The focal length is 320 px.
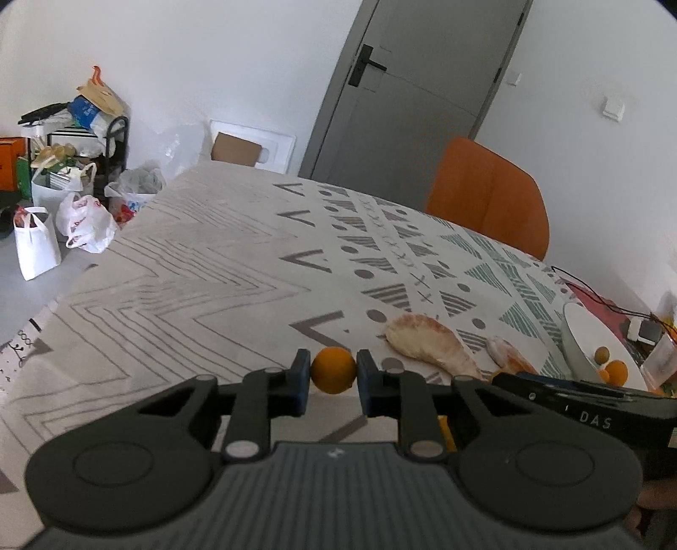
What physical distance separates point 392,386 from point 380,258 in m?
0.235

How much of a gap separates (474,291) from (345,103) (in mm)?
1416

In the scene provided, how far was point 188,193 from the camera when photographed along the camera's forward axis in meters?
0.315

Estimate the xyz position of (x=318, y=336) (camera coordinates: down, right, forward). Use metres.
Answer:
(0.036, -0.012, 0.212)

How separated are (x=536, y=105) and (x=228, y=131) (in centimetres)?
155.4

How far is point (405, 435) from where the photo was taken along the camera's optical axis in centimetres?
6.6

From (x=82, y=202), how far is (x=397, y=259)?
1.322 meters

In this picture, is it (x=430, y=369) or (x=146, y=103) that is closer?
(x=430, y=369)

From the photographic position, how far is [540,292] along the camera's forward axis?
444mm

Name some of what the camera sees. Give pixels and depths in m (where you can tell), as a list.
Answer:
- white plate (580,339)
- patterned tablecloth (191,262): 0.227 m
- small orange citrus fruit (333,369): 0.135 m
- large peeled pomelo segment (427,345): 0.231 m

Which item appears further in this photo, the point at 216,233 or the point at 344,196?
the point at 344,196

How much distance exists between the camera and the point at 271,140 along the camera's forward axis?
1474 mm

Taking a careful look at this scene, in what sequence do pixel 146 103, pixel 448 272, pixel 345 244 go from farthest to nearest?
pixel 146 103 > pixel 448 272 > pixel 345 244

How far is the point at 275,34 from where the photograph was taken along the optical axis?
1.150 m

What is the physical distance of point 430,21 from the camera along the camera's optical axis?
1151 millimetres

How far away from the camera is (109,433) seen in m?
0.053

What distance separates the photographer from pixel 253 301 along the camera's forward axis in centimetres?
21.8

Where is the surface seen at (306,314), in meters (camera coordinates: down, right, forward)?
(0.023, -0.022, 0.226)
